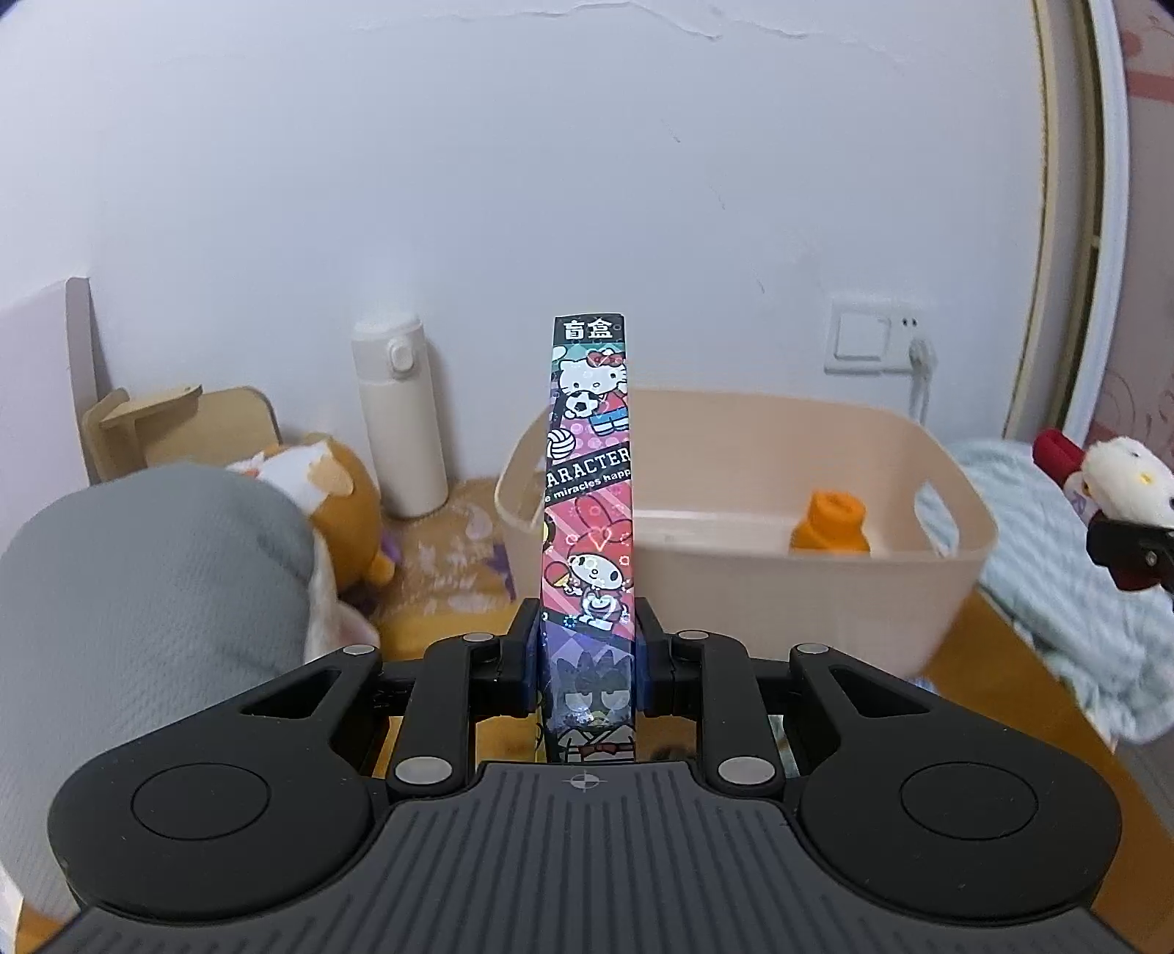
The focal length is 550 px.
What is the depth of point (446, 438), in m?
0.538
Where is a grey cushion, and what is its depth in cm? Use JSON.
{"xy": [140, 610], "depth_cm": 19.2}
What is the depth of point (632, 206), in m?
0.459
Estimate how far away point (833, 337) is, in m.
0.560
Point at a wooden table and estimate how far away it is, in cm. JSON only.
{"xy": [1013, 683], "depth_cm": 29.0}
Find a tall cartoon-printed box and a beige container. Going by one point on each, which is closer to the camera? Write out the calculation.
Tall cartoon-printed box: pixel (591, 470), depth ≈ 13.6 cm
Beige container: pixel (742, 580), depth ≈ 26.1 cm
Comparison: 13.6 < 26.1
Closer to the camera: tall cartoon-printed box
